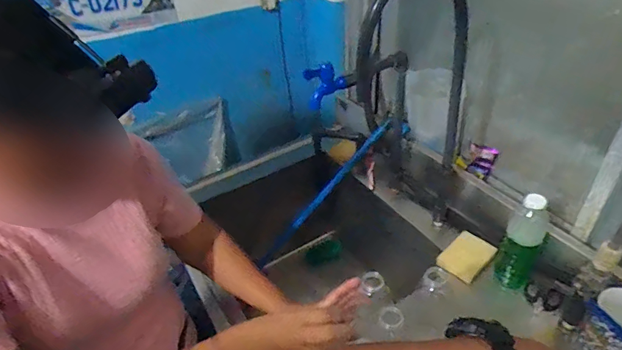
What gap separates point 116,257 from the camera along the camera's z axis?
574 millimetres

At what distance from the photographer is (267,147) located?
127.1cm

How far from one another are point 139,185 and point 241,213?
0.41 metres

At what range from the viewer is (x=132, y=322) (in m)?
0.61

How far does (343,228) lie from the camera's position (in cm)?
140.4

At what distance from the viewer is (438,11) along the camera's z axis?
0.98m

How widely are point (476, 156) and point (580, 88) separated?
0.914 feet

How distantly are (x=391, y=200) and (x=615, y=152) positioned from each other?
477 mm

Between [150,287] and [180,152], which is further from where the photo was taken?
[180,152]

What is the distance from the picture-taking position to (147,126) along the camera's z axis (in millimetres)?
1093

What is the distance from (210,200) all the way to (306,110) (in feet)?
1.36

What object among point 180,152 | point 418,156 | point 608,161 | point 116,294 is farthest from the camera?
point 180,152

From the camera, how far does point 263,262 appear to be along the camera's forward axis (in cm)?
119.8

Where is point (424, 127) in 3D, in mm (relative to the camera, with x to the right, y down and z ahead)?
(273, -116, 973)

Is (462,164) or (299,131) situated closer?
(462,164)

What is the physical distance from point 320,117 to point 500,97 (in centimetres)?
52.7

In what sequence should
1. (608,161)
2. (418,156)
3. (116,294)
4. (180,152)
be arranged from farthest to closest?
(180,152)
(418,156)
(608,161)
(116,294)

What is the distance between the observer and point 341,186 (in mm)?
1355

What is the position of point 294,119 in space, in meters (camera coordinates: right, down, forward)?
(-0.052, -0.173, 1.250)

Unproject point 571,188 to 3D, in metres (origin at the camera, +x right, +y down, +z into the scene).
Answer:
(0.535, 0.028, 0.828)

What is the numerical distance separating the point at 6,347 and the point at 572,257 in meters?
0.85

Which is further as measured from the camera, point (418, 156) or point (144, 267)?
point (418, 156)

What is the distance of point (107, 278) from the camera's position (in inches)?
22.50
